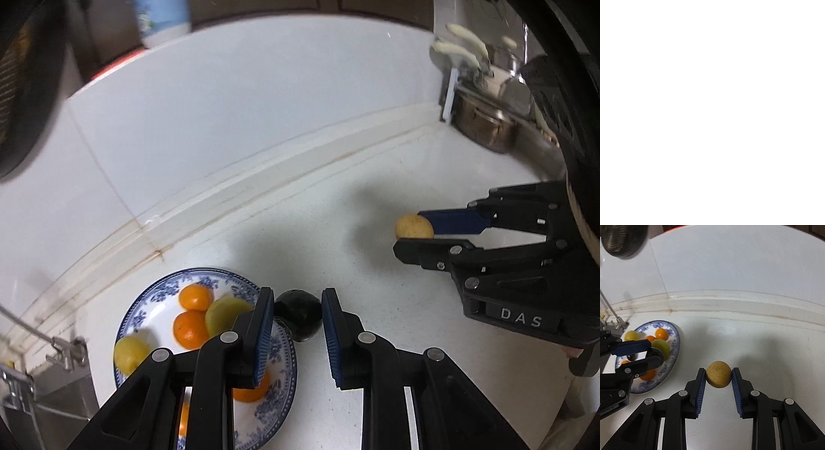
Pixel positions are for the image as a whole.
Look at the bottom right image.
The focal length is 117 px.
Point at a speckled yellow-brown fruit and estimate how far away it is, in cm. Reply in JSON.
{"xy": [719, 374], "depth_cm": 10.8}
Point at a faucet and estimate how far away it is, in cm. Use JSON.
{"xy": [621, 323], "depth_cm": 34.2}
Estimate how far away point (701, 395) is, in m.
0.089
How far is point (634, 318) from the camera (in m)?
0.378
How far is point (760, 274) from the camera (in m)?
0.231
